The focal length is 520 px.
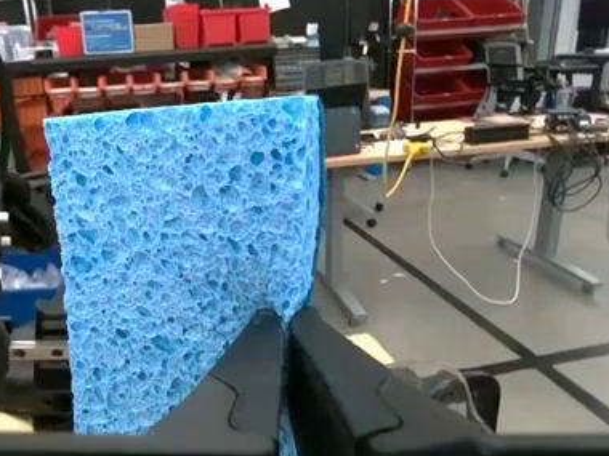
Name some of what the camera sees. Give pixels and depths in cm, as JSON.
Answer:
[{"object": "flat blue sponge", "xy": [191, 223], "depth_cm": 10.5}]

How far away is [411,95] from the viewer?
4.736 meters

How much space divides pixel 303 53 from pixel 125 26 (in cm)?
291.5

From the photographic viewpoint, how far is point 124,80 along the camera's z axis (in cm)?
184.8

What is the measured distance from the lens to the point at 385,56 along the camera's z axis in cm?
458.0

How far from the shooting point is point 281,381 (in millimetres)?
73

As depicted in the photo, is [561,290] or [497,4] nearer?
[561,290]

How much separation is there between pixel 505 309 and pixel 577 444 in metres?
2.695

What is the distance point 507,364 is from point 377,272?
0.919 metres

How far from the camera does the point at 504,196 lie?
417.2cm

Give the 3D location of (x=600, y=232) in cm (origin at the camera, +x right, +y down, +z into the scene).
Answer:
(176.7, 3.2, 342.0)

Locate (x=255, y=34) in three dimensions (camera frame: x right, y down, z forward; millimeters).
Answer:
(-190, -726, 1943)

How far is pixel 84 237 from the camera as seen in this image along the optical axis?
110 mm

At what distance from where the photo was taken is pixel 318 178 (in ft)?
0.338

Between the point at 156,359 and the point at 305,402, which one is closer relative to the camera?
the point at 305,402

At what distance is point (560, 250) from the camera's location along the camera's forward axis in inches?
124.20

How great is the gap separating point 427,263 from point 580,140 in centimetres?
98.4

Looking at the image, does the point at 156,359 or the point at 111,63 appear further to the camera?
the point at 111,63
